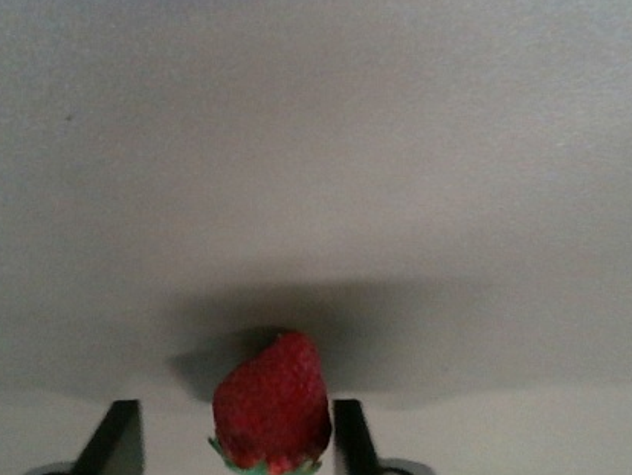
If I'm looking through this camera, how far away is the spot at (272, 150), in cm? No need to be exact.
12 cm.
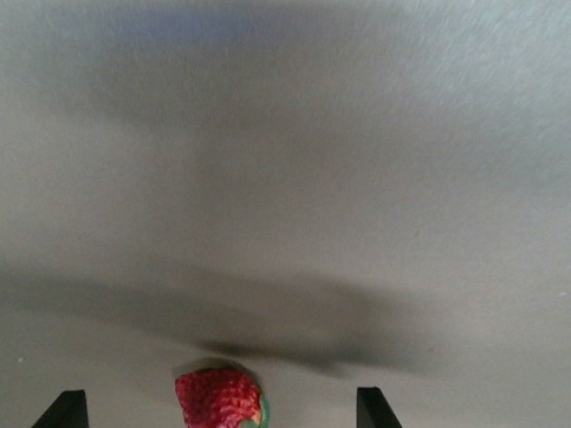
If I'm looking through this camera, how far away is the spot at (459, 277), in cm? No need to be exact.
16 cm.
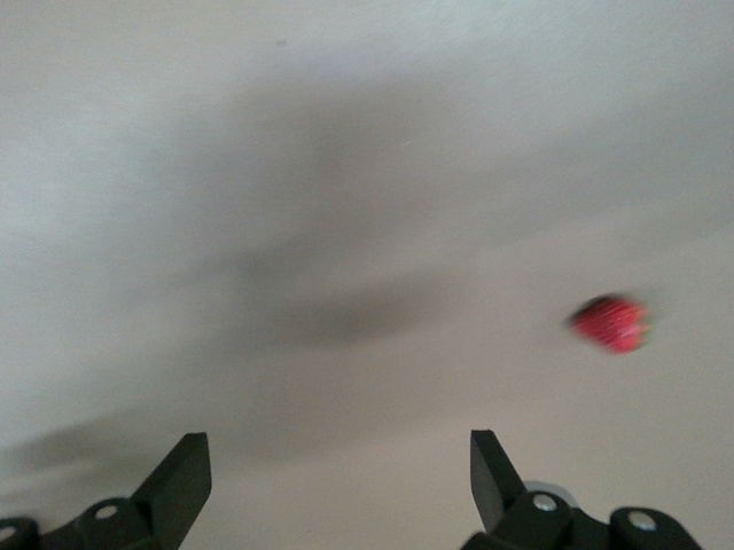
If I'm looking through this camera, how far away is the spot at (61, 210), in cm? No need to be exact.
26 cm.
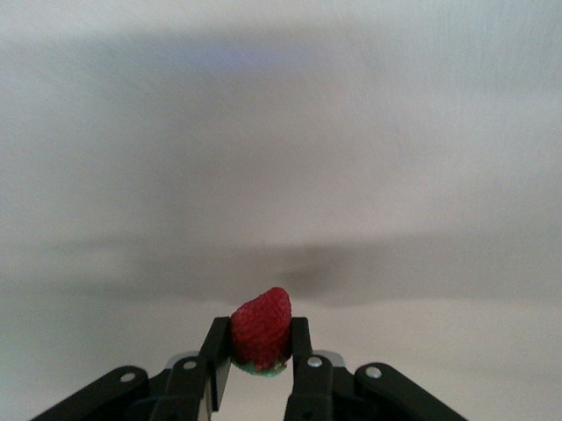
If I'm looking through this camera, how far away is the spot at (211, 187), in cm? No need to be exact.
17 cm.
